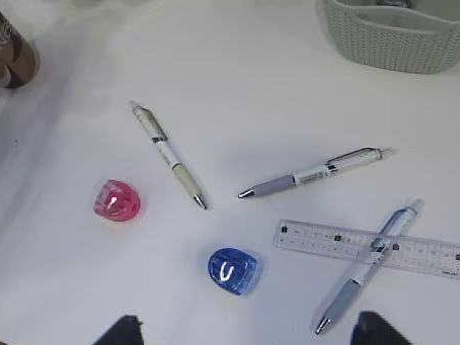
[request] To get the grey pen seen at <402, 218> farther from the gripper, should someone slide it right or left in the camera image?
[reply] Right
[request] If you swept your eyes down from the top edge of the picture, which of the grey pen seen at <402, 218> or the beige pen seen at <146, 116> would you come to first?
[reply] The beige pen
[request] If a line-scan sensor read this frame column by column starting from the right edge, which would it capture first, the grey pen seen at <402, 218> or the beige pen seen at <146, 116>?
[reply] The grey pen
